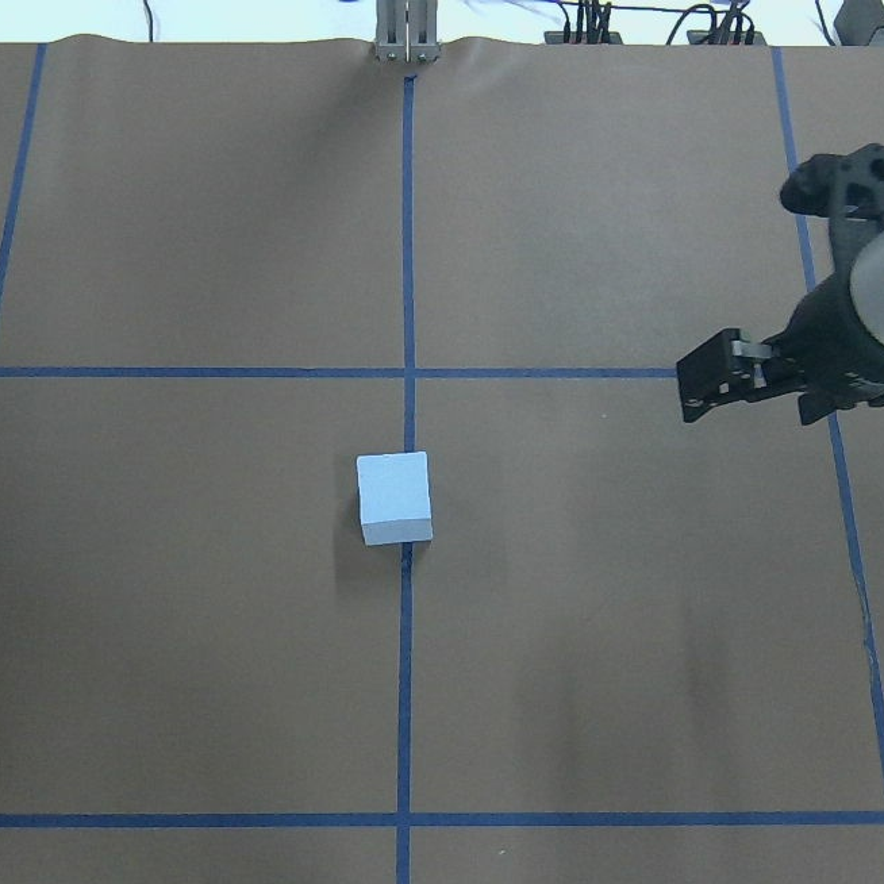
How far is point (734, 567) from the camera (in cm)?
83.5
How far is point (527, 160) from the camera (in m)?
0.99
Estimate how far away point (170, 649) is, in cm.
80.1
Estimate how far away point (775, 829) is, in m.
0.76
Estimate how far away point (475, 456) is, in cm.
86.8
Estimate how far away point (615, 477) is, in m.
0.86
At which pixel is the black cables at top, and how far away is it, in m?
(583, 23), 1.131 m
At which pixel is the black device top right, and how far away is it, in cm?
(860, 23), 115.0 cm
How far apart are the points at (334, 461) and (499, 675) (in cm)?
24.2
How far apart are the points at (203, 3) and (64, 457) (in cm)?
68.2
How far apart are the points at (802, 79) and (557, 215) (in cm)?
32.6
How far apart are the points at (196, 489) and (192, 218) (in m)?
0.29
